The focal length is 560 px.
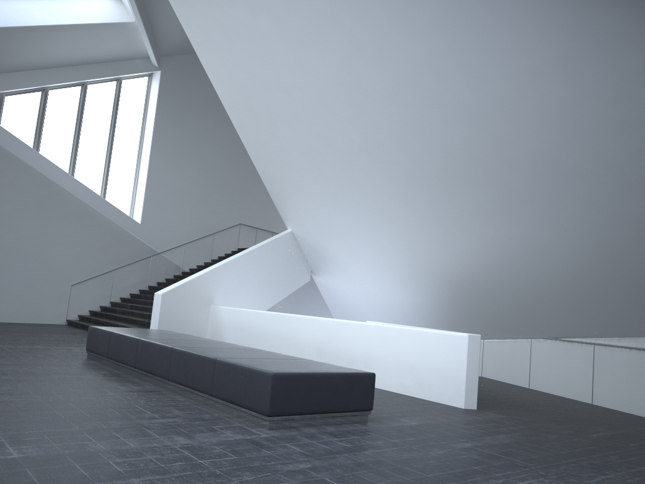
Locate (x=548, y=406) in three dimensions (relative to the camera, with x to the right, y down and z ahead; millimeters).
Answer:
(3791, 2758, 9352)

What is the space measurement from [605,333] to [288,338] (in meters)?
6.06

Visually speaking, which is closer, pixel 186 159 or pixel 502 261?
pixel 502 261

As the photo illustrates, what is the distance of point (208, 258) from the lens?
23.1 m

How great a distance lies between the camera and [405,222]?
12450 millimetres

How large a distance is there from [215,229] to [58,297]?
285 inches

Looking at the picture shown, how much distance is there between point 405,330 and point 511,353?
4613 mm

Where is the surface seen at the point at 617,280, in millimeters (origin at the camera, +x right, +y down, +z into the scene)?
(4688, 605, 8874)

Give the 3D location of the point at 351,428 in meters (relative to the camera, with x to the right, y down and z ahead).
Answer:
(0.31, 2.02, 6.03)

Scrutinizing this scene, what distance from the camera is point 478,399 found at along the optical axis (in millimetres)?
9381

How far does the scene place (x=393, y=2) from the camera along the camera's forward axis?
8136mm

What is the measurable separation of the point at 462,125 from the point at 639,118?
2.79 metres

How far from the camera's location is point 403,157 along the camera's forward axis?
1074 centimetres

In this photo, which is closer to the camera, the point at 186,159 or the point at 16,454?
the point at 16,454

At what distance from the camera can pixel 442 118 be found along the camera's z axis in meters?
9.16

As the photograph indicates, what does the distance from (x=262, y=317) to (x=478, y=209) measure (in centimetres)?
535

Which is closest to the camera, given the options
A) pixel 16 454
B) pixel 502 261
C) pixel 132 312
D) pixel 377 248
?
pixel 16 454

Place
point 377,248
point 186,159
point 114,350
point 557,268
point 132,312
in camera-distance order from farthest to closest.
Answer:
point 186,159
point 132,312
point 377,248
point 557,268
point 114,350

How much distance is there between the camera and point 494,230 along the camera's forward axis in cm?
1030

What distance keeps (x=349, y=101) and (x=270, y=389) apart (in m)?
6.68

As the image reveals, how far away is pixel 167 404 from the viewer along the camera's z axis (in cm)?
643

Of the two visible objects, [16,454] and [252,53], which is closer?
[16,454]

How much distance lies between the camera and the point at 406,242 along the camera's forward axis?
1307 cm
